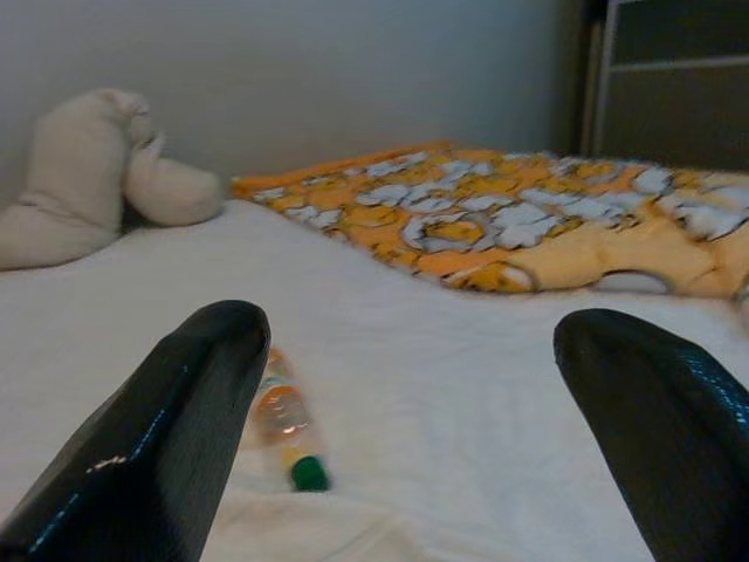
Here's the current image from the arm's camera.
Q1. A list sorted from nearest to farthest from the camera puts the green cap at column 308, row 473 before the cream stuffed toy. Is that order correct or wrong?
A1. correct

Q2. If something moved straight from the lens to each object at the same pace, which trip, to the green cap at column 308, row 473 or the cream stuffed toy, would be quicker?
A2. the green cap

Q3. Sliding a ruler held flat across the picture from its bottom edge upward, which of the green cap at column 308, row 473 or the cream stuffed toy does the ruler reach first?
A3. the green cap

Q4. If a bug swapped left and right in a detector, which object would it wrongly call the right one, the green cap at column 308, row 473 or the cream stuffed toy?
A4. the cream stuffed toy

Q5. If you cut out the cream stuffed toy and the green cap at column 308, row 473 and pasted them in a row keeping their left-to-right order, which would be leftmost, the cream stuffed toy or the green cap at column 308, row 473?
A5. the cream stuffed toy

